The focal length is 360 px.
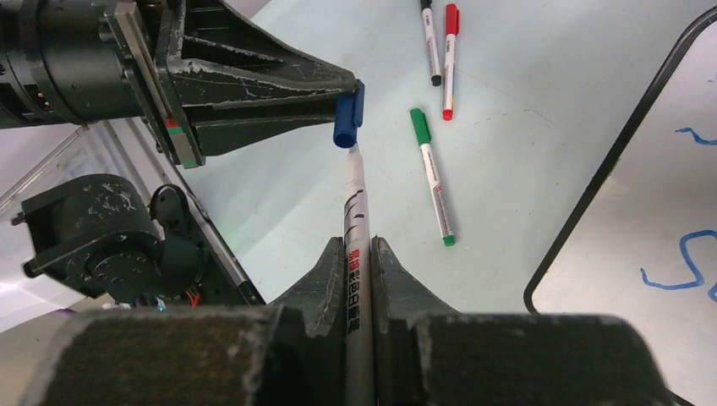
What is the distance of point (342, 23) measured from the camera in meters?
0.45

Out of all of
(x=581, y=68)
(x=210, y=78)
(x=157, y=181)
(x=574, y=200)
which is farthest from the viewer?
(x=157, y=181)

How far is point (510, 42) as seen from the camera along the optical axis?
369 mm

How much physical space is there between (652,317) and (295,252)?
28.1 centimetres

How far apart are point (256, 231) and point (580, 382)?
0.37 meters

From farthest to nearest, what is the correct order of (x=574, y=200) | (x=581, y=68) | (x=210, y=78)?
(x=581, y=68), (x=574, y=200), (x=210, y=78)

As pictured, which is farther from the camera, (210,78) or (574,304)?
(574,304)

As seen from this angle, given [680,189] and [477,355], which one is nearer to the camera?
[477,355]

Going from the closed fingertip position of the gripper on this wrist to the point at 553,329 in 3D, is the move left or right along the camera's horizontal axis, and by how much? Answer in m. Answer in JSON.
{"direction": "right", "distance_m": 0.018}

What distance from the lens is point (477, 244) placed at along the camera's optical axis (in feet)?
1.03

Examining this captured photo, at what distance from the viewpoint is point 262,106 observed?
0.18 m

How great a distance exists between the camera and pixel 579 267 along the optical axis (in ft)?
0.76

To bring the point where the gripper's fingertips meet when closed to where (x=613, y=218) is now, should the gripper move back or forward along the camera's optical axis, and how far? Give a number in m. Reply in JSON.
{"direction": "forward", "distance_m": 0.058}

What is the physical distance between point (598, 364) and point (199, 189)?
1.460 ft

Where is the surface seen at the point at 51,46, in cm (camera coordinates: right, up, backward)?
(-13.5, 6.9, -15.7)

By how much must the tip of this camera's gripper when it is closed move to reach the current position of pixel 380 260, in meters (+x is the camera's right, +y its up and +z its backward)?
(0.006, 0.000, 0.040)

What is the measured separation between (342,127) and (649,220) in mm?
175

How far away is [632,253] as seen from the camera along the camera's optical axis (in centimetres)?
20.9

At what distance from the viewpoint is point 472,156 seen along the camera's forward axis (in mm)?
341

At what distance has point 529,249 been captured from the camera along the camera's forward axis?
0.30 m

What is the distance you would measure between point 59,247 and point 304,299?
0.827 feet

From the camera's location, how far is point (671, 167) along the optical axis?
0.18 m

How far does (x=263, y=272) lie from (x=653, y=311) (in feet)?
1.02

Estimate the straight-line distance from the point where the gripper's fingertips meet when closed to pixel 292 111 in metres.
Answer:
0.08

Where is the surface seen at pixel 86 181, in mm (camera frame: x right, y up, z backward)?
(-212, 18, -277)

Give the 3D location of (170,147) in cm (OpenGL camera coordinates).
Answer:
(-9.6, 2.9, -18.2)

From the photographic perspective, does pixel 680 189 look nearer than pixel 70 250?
Yes
